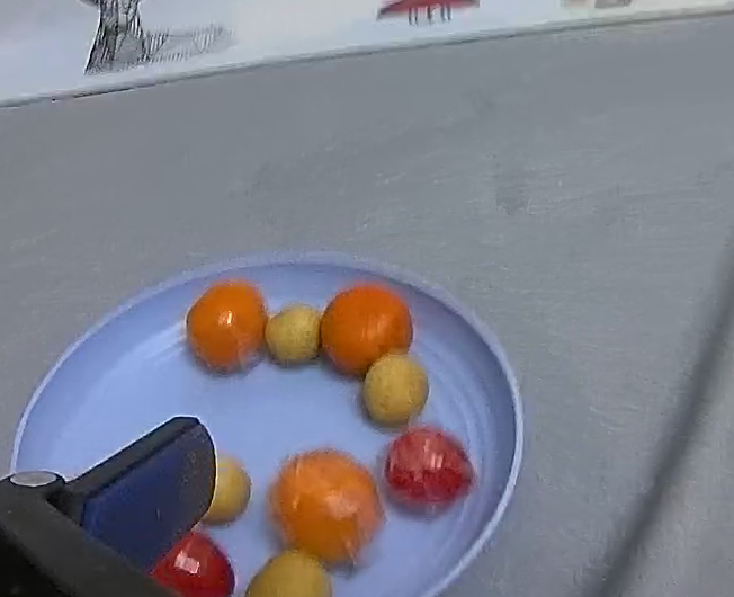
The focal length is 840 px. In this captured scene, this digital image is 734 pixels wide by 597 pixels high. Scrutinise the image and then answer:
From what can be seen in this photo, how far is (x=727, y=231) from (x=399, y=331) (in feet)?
0.60

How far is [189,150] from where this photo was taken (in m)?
0.52

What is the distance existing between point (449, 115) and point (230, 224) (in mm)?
156

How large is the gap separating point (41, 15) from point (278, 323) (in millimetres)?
465

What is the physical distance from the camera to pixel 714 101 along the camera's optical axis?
1.618 feet

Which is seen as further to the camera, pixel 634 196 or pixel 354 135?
pixel 354 135

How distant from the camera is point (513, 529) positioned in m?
0.29

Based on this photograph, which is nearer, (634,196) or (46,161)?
(634,196)

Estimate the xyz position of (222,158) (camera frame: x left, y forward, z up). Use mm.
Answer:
(90, 511, 85)

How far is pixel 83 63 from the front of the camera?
2.106 ft

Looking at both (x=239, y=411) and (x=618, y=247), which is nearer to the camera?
(x=239, y=411)

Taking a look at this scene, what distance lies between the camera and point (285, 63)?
1.966 ft

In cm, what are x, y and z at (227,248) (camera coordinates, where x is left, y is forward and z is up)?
(7.4, 44.3, 2.6)

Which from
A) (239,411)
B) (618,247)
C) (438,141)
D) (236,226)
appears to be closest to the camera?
(239,411)

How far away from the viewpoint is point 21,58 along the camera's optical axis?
2.149 feet

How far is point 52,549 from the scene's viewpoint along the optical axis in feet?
0.26

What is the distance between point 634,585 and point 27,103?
545 millimetres

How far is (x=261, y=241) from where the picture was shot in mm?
444

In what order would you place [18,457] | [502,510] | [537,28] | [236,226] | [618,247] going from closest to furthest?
[502,510] < [18,457] < [618,247] < [236,226] < [537,28]

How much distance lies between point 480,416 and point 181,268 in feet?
0.61

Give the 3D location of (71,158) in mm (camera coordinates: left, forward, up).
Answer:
(198, 531, 89)

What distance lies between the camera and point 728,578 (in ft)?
0.85

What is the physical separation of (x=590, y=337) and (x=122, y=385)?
20.8cm
